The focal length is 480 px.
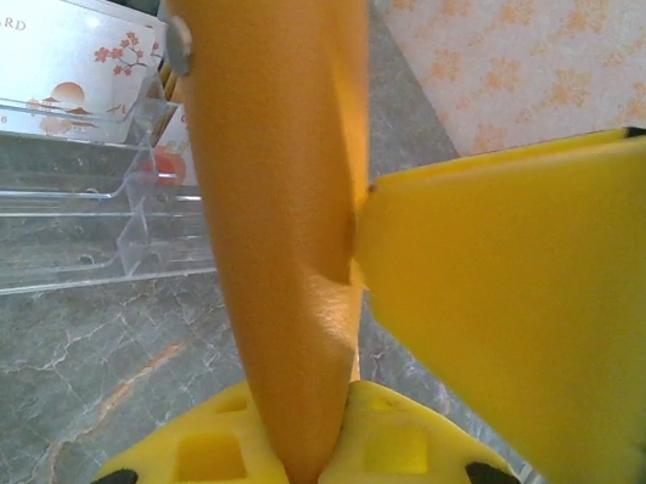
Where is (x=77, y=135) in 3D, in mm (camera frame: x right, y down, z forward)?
(-107, -46, 203)

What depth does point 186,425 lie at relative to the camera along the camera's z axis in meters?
0.073

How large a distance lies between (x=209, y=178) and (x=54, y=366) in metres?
0.184

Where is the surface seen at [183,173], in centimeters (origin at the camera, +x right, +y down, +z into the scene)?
(-7.6, -3.7, 25.7)

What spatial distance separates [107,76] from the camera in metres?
0.197

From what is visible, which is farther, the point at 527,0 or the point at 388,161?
the point at 527,0

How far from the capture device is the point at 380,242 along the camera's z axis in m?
0.061

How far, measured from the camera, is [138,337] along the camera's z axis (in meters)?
0.233

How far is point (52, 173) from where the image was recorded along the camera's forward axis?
0.222m

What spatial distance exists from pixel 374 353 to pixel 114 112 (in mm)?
239

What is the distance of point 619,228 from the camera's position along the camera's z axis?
41 millimetres

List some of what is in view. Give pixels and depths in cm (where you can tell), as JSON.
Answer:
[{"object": "orange card holder", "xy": [274, 183], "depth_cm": 5.8}, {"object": "clear tray", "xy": [37, 231]}]

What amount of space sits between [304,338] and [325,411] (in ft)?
0.038

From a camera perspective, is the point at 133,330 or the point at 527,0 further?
the point at 527,0

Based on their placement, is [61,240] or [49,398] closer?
[49,398]

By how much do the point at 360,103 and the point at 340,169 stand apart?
0.033 feet

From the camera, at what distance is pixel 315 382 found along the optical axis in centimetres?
6.6

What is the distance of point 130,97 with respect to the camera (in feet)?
0.690
